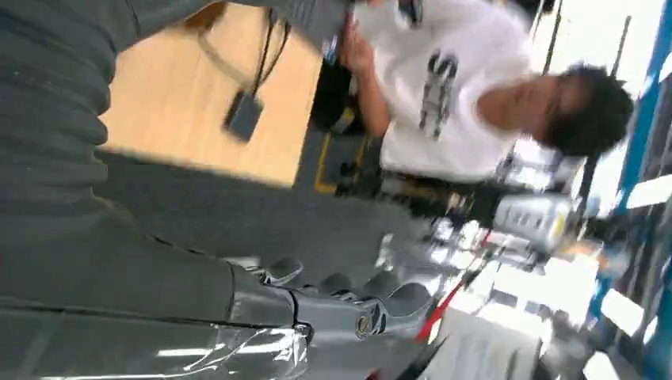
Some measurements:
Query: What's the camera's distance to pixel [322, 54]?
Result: 27.6 inches.
